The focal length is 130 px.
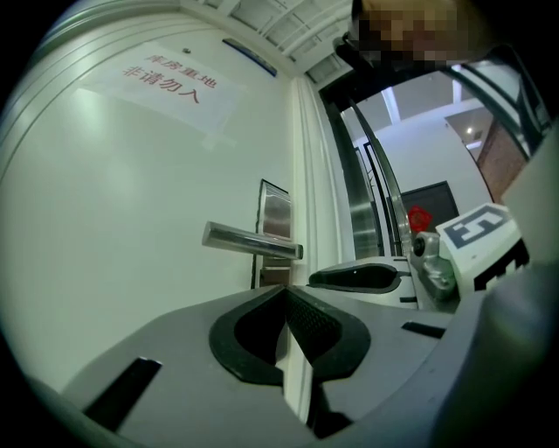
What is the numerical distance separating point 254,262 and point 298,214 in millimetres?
131

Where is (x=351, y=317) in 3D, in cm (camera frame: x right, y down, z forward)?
(3.8, 5.1, 5.7)

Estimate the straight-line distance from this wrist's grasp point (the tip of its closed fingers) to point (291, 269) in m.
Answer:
0.117

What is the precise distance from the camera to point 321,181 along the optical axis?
1.019ft

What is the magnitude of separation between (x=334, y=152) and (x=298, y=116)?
25.2cm

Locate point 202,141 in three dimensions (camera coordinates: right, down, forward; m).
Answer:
(-0.121, -0.126, 0.168)

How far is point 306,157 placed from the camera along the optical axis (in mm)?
309

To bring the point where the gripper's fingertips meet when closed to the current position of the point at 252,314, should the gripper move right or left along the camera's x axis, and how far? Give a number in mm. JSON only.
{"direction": "left", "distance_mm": 24}

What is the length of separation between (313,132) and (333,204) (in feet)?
0.836

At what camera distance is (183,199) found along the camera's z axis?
0.465ft

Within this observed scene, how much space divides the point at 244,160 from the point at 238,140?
0.045 metres

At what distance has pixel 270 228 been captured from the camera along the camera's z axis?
0.709 ft

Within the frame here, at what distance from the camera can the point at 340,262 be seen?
269mm

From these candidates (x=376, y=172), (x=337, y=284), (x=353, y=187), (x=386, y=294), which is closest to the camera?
(x=386, y=294)

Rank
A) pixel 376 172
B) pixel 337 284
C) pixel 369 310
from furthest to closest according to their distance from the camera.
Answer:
pixel 376 172
pixel 337 284
pixel 369 310

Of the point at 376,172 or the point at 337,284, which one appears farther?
the point at 376,172

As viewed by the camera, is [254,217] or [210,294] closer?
[210,294]

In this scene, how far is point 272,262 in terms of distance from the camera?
19.8 centimetres

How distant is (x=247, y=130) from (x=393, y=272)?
1.071 feet

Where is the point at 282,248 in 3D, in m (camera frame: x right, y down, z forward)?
(0.002, 0.029, 0.148)

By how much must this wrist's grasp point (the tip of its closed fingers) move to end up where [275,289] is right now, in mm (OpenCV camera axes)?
(-12, 0, -12)

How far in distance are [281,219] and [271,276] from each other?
0.101 metres

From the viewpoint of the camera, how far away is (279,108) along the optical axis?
0.345m

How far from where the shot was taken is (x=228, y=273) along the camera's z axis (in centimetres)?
16.3

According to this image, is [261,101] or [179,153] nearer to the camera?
[179,153]

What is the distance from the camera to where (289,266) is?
0.221 meters

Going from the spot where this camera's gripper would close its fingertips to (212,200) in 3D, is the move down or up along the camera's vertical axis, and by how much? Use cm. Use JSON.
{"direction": "up", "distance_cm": 8.3}
